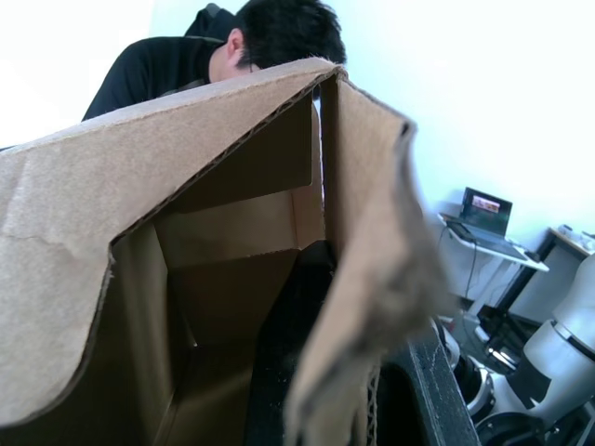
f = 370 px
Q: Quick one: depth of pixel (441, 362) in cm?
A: 8.1
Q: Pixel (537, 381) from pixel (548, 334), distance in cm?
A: 4.4
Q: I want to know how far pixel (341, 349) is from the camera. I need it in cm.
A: 7.1
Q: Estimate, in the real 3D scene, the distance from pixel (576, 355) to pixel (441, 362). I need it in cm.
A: 32.4
